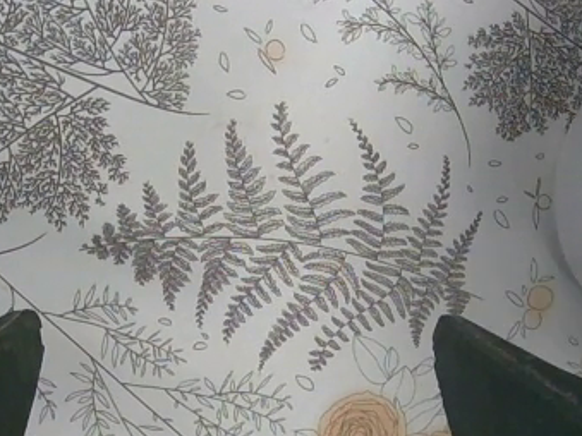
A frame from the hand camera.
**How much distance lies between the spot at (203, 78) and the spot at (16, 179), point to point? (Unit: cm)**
7.4 centimeters.

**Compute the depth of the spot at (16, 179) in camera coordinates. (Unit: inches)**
8.9 inches.

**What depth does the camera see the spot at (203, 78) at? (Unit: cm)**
24.1 centimeters.

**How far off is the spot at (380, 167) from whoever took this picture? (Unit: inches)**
10.5 inches.

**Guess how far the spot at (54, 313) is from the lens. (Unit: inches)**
9.3 inches.

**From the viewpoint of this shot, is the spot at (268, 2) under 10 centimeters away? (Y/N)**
N.

